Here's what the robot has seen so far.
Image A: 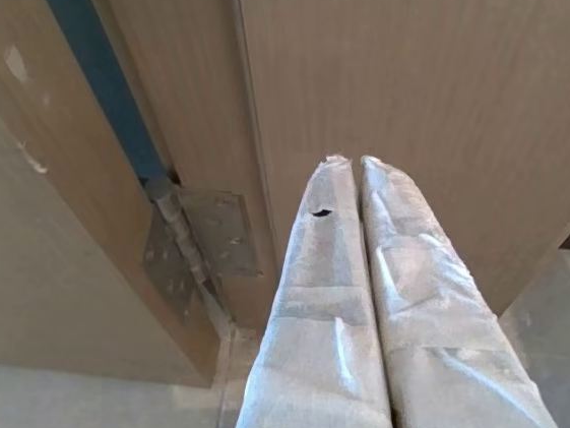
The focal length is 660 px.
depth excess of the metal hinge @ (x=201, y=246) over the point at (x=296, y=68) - 23 cm
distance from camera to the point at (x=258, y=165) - 37 cm
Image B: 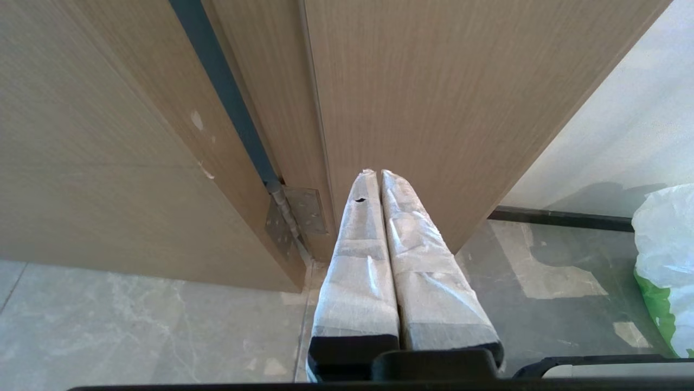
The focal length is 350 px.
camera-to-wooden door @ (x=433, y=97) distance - 25 cm
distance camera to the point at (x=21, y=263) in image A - 38 cm
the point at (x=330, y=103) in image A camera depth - 30 cm
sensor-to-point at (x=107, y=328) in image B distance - 67 cm
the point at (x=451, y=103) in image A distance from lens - 29 cm
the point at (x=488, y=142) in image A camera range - 32 cm
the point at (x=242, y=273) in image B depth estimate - 57 cm
